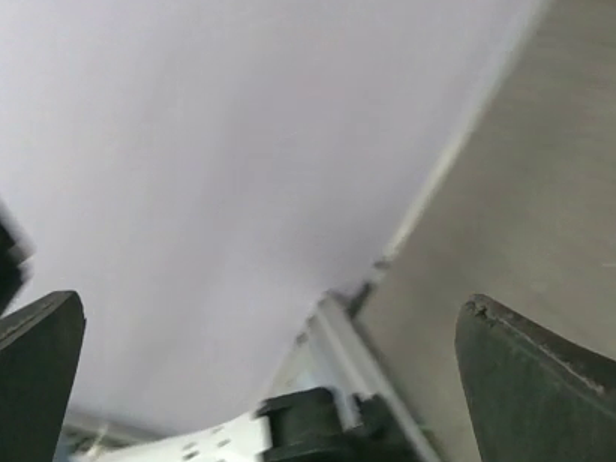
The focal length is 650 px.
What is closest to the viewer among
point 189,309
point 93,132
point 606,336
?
point 606,336

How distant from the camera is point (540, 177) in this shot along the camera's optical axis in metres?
0.61

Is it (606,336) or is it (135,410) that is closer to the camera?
(606,336)

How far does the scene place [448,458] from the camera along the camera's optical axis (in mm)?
575

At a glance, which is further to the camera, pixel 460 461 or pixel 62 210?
pixel 62 210

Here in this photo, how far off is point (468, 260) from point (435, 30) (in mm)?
290

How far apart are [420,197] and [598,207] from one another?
0.29m

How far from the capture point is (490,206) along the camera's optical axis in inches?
25.84

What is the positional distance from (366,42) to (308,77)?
0.08 meters

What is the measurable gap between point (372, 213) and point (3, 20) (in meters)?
0.48

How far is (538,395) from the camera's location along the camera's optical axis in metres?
0.10

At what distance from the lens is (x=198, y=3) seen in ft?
2.26

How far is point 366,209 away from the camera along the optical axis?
2.775 ft

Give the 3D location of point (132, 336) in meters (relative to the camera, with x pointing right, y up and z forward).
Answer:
(-0.228, -0.137, 0.831)

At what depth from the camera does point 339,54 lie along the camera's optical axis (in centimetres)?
75.2

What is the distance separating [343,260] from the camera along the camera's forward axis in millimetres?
868

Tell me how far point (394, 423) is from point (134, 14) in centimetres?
49.9

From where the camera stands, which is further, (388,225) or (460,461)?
(388,225)

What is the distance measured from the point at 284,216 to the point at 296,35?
8.73 inches

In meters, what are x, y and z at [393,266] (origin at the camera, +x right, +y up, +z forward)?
(0.099, -0.041, 0.767)

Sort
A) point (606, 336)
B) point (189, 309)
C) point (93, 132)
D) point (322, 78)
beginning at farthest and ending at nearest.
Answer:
point (189, 309) → point (322, 78) → point (93, 132) → point (606, 336)

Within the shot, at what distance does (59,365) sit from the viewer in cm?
13.2

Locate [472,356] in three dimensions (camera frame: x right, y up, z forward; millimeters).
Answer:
(35, -26, 139)
